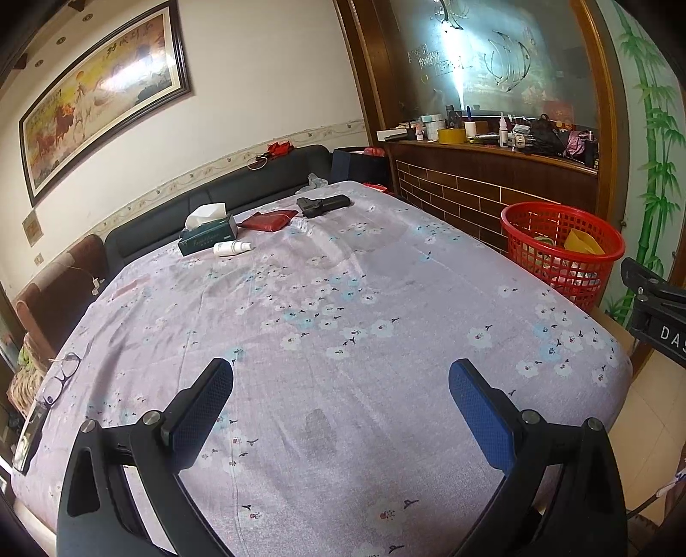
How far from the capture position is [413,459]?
0.460ft

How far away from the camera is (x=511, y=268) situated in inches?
10.89

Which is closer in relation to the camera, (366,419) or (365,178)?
(366,419)

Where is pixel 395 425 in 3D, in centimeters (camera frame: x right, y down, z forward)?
(3.9, 10.0, 16.7)

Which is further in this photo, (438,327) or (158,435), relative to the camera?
(438,327)

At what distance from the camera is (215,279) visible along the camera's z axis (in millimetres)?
434

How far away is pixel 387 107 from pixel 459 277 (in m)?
1.37

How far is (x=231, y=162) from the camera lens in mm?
1606

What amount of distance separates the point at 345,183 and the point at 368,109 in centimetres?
100.1

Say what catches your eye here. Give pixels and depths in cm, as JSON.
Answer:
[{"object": "white spray bottle", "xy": [232, 247], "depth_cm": 49.9}, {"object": "tabletop", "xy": [343, 309], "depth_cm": 29.3}, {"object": "red pouch", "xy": [268, 221], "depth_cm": 59.4}, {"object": "tissue box", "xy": [209, 238], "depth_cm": 56.2}]

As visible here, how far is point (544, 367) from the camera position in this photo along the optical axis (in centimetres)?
16.1

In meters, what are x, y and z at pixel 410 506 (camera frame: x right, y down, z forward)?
(0.041, 0.132, 0.111)

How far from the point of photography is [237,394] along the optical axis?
0.22 m

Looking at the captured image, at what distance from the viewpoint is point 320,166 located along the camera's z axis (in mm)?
1546

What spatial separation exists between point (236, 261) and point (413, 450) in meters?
0.43

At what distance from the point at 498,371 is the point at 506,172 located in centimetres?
67.5

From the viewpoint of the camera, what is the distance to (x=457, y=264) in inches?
12.34

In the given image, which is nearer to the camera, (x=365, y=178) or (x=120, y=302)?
(x=120, y=302)
